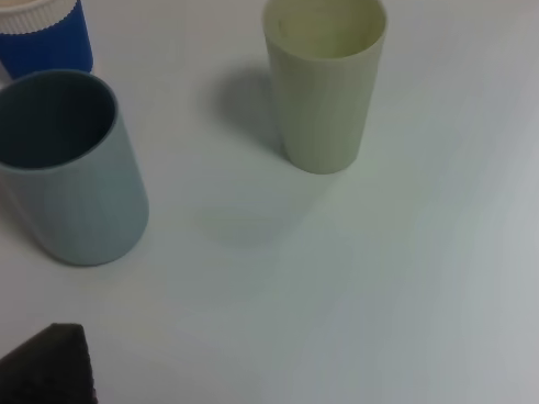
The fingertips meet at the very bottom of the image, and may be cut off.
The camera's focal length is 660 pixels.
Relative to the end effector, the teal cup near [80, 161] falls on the left.
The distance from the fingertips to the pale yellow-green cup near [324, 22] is 33.0 cm.
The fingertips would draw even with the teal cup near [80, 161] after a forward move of 20.6 cm.
